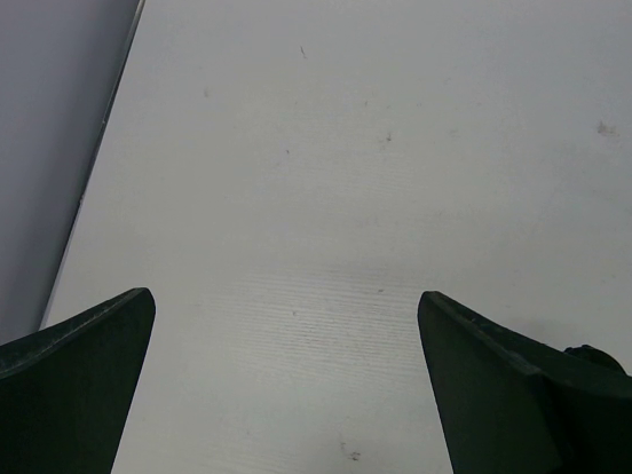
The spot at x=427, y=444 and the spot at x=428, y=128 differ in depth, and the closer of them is the spot at x=427, y=444.
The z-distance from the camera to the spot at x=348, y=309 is 15 in.
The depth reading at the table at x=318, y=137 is 17 in.
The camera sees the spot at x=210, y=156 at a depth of 17 in.
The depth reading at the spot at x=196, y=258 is 16 in.
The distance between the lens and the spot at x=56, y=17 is 17 in.
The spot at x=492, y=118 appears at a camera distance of 16 in.
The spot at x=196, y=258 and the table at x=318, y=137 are 6 in apart.
